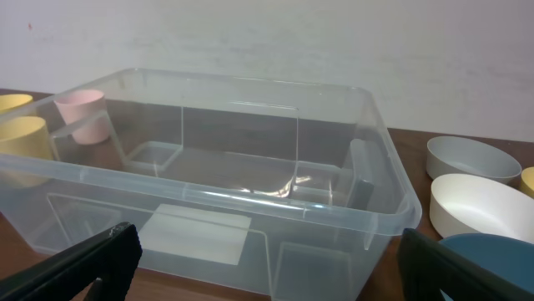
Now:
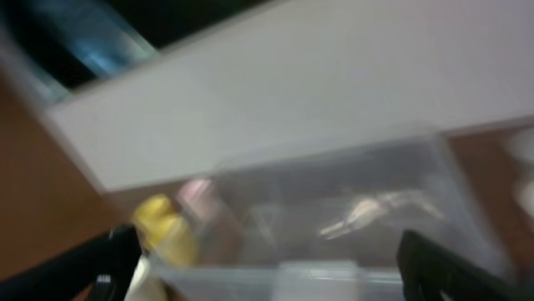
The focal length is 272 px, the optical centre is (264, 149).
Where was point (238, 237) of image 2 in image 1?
[117, 165]
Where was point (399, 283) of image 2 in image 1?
[298, 221]
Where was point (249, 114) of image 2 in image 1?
[181, 43]
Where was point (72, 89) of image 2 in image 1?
out of view
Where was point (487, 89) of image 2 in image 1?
[415, 97]
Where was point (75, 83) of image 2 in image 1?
out of view
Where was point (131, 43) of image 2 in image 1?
out of view
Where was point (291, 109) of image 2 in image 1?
[230, 53]
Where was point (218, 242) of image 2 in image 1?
[85, 161]
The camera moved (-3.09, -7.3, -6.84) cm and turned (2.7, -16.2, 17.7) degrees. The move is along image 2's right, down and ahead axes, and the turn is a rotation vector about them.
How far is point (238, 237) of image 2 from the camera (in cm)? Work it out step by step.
Match in image 1: (117, 165)
Lens distortion: small
Without the rotation = (117, 165) rotated by (-2.7, 16.2, -17.7) degrees = (216, 205)
Parallax in y = 205 − 237 = -32 px
Pixels from centre = 205 − 149 = 56 px
Depth = (focal length × move down − pixels from centre × move ahead) / parallax = (272 × (-7.3) − 56 × (-6.84)) / (-32) = (-1985.6 − (-383.04)) / (-32) = -1602.56 / (-32) = 50.1 cm
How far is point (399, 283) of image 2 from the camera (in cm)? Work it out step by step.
Match in image 1: (298, 221)
Lens distortion: small
Without the rotation = (298, 221) rotated by (-2.7, 16.2, -17.7) degrees = (407, 214)
Parallax in y = 214 − 283 = -69 px
Pixels from centre = 214 − 149 = 65 px
Depth = (focal length × move down − pixels from centre × move ahead) / parallax = (272 × (-7.3) − 65 × (-6.84)) / (-69) = (-1985.6 − (-444.6)) / (-69) = -1541 / (-69) = 22.3 cm
